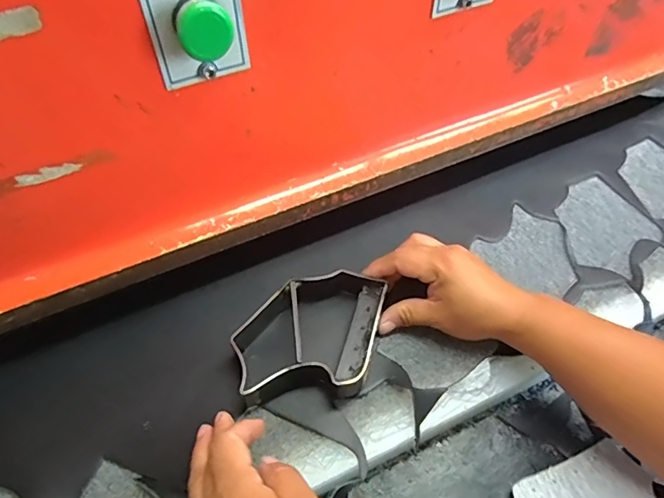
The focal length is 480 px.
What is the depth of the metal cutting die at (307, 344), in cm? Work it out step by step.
Edges: (231, 336), (375, 335)
Real span ≈ 12.5 cm
Span in pixels = √((375 − 231)² + (336 − 335)²) = 144 px
Distance = focal length × real span ÷ span in pixels = 480 × 12.5 ÷ 144 = 41.7 cm
